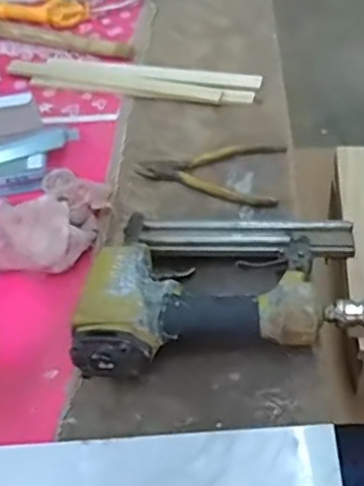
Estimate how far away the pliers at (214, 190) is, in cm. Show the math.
Opposite edges: (135, 172), (287, 148)
Physical span across the view ≈ 16.5 cm
Apparent span = sqrt((287 - 135)^2 + (172 - 148)^2) = 154 px
Focal length ≈ 590 px
Depth = focal length * physical span / apparent span = 590 * 16.5 / 154 = 63.2 cm
